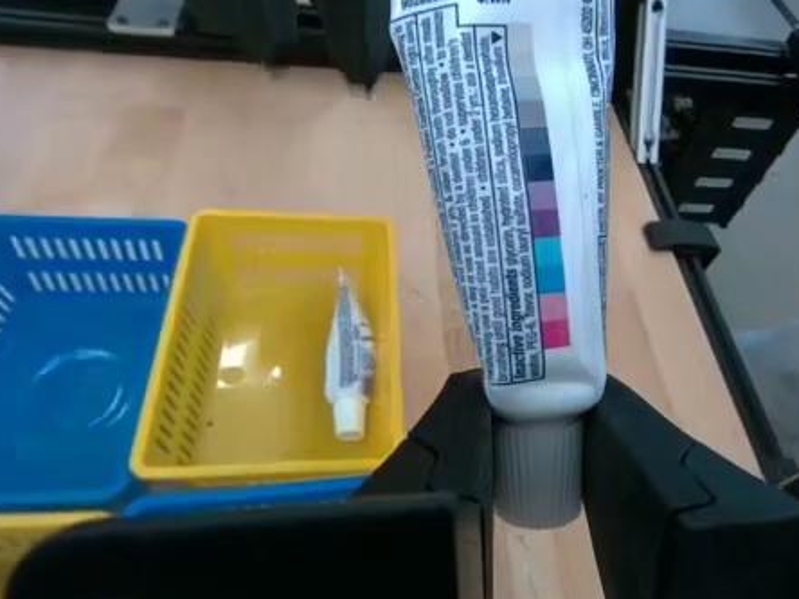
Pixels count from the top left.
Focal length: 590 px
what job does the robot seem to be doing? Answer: it seems to be picking up tubes and sorting them into coloured baskets.
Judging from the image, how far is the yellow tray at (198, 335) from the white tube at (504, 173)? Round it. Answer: 0.29 meters
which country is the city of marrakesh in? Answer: morocco
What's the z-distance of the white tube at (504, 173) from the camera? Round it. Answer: 0.08 meters
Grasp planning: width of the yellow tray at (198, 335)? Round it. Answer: 0.11 meters
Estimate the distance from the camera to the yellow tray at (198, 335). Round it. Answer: 0.31 meters
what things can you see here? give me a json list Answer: ["toothpaste-style tubes", "yellow baskets", "blue baskets", "black gripper fingers", "wooden tabletop", "black metal frame"]
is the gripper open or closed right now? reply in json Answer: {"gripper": "closed around an object"}
